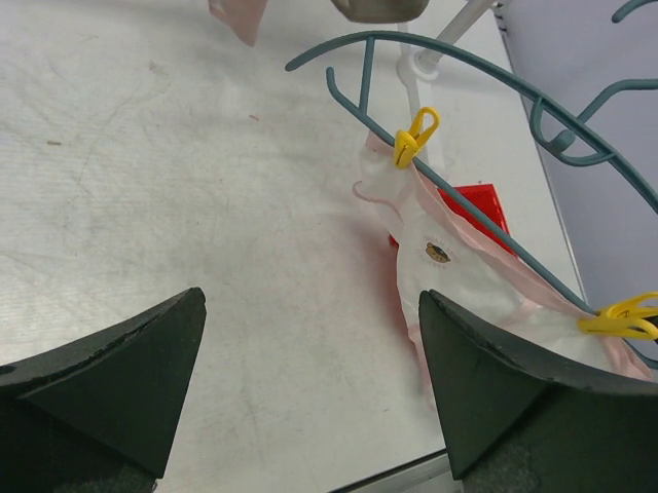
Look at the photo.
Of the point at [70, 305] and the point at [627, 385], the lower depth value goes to the point at [627, 385].
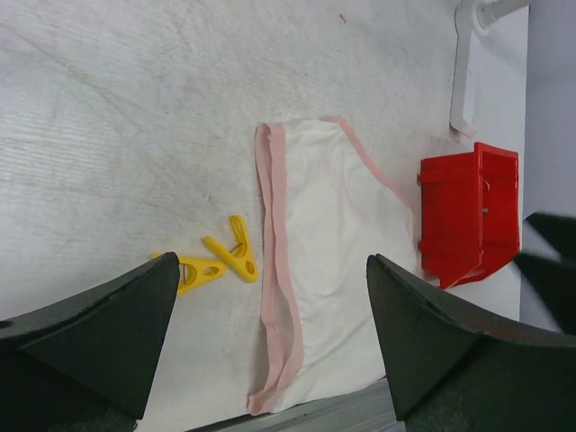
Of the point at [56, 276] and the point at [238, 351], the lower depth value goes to the point at [56, 276].
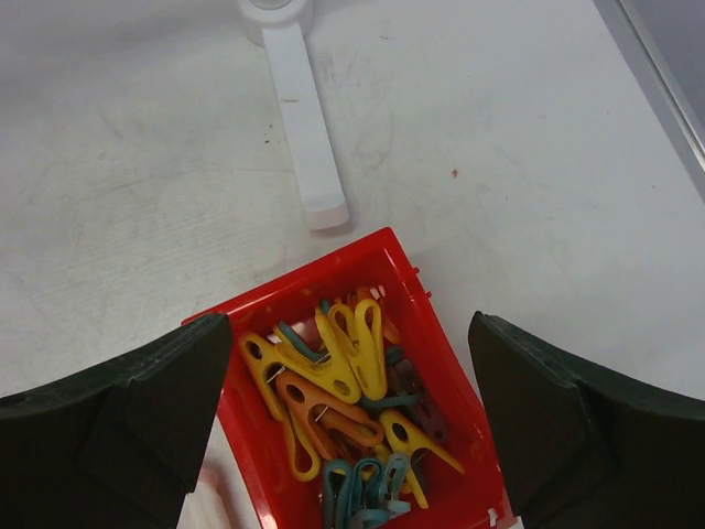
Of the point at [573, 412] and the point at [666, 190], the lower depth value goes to the point at [573, 412].
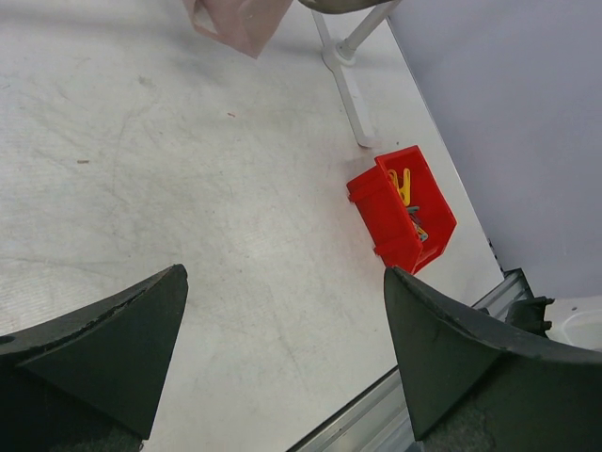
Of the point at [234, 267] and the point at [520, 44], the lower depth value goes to the point at [234, 267].
